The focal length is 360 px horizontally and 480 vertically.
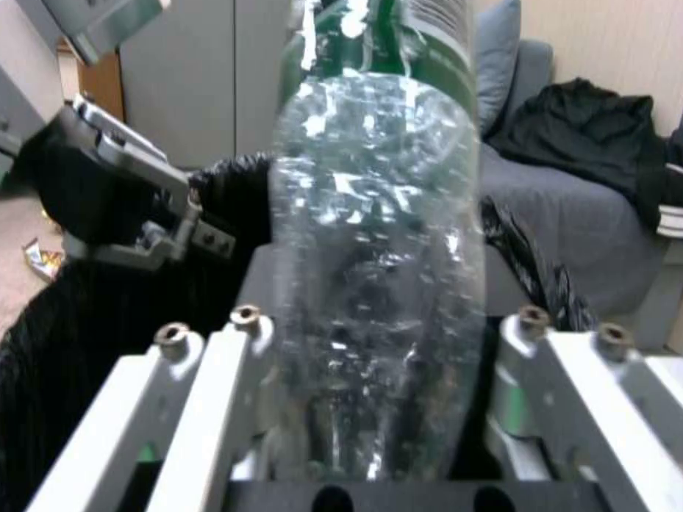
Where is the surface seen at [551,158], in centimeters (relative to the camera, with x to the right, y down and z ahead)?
(49.9, -17.4, 84.8)

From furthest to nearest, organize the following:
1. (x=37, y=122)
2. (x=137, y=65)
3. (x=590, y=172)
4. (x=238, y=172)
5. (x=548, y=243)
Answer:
(x=137, y=65) → (x=590, y=172) → (x=548, y=243) → (x=238, y=172) → (x=37, y=122)

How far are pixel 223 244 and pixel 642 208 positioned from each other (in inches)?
32.08

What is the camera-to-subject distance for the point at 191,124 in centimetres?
146.2

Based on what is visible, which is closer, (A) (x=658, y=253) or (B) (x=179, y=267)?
(B) (x=179, y=267)

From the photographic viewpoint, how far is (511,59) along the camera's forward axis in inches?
45.85

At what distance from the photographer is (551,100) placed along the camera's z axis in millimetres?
1052

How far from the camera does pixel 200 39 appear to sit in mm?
1368

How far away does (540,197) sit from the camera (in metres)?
0.650

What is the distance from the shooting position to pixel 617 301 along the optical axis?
0.746 meters

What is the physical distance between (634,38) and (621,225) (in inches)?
20.34

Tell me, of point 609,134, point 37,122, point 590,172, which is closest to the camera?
point 37,122

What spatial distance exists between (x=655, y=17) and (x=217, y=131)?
1.416m

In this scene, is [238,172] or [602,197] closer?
[238,172]

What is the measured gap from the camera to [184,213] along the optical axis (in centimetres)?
19.6

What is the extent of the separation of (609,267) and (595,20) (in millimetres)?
676

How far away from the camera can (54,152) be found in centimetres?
15.3

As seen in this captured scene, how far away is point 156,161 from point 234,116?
1.370 metres

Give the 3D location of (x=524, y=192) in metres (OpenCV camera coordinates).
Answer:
(0.330, -0.085, 0.646)

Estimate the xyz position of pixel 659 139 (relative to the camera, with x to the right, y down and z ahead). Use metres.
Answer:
(0.736, -0.204, 0.823)

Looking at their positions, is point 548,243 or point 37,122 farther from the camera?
point 548,243

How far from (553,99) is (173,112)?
1.376 meters

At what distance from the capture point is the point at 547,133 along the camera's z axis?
924mm
